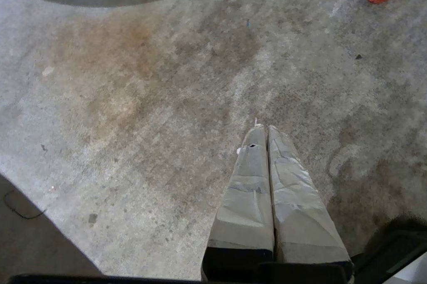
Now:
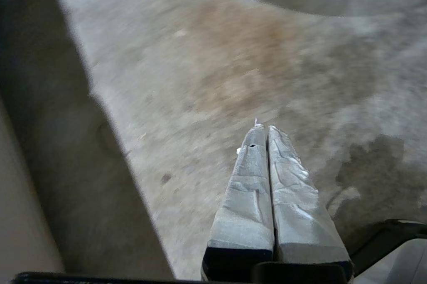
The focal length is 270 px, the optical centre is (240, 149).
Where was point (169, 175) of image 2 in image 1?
[94, 215]
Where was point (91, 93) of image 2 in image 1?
out of view
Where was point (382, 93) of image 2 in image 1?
[267, 44]
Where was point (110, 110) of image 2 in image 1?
[10, 175]
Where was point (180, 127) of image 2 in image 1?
[85, 163]
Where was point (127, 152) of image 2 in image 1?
[45, 209]
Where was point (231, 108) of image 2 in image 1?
[126, 123]
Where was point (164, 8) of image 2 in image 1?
[22, 54]
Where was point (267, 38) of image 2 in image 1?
[133, 40]
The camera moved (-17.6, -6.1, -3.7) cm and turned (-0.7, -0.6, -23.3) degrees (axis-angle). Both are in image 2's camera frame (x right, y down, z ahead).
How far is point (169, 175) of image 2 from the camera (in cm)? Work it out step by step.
In image 1: (94, 215)
Lens distortion: small
Corrected for the turn = (94, 215) rotated by (0.7, 0.6, 23.3) degrees = (84, 149)
Disparity in x = 84 - 169 = -85 px
Pixels from centre = 84 - 240 = -156 px
Depth = (focal length * move right - pixels from centre * move ahead) / disparity = (270 * (-17.6) - (-156) * (-3.7)) / (-85) = (-4752 - 577.2) / (-85) = -5329.2 / (-85) = 62.7 cm
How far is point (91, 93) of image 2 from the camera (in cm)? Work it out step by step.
In image 1: out of view, so can't triangulate
Depth by eye ≈ 63.4 cm
